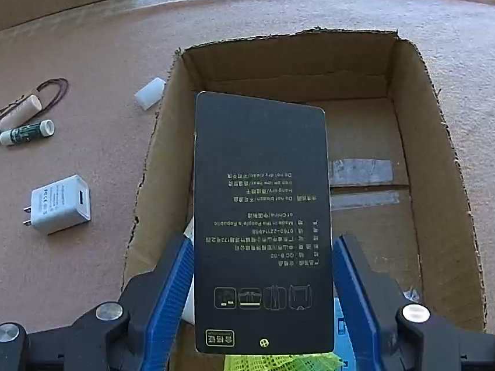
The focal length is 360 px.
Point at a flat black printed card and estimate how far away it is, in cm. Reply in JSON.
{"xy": [262, 237], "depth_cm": 11.7}
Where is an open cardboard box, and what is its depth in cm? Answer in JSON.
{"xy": [446, 155], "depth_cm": 17.9}
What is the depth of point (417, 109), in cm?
22.0
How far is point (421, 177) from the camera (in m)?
0.213
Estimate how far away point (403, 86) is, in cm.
24.5
